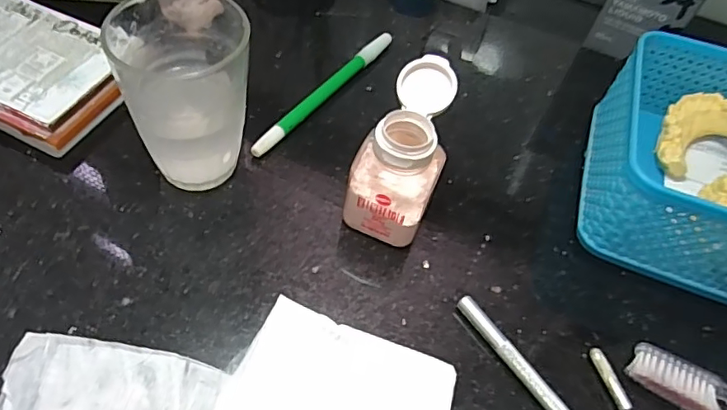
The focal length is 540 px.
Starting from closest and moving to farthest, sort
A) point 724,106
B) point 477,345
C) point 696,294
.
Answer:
point 477,345 < point 696,294 < point 724,106

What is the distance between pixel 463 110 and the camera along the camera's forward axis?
36.5cm

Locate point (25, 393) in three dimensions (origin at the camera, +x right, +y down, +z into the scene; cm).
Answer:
(-14.8, 8.3, 22.3)

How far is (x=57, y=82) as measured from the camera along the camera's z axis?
30.6 centimetres

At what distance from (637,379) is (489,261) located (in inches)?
3.34

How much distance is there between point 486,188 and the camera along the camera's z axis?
327mm

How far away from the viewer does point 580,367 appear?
0.27m

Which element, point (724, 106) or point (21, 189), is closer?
point (21, 189)

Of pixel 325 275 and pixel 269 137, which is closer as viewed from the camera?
pixel 325 275

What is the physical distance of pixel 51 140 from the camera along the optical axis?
28.8cm

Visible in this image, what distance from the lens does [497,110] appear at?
36.9 cm

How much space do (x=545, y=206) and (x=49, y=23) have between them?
0.34m

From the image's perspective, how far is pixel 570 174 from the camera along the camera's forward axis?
33.8cm

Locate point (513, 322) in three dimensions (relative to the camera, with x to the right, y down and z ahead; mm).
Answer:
(74, 58, 278)

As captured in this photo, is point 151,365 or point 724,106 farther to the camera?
point 724,106

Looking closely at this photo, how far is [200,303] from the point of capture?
26.0 cm

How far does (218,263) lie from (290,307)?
0.165ft

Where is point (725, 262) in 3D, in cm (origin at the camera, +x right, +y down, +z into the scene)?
(17.5, 2.8, 28.0)

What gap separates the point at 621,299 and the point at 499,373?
84mm

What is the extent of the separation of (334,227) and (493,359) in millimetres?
104

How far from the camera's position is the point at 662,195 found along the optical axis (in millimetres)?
263

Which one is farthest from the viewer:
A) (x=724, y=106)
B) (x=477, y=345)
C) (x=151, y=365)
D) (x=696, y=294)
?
(x=724, y=106)

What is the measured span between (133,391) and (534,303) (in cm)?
20.0
